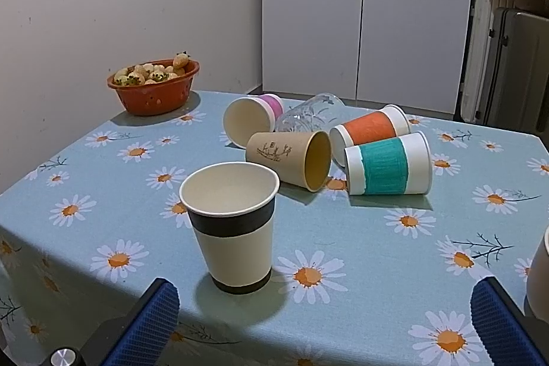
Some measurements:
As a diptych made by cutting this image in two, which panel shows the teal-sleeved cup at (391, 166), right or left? Right
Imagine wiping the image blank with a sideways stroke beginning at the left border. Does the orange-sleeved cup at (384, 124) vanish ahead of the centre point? No
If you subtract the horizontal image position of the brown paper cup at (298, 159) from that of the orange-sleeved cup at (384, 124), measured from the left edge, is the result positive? Yes
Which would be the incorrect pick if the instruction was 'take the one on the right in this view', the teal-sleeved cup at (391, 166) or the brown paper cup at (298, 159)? The brown paper cup
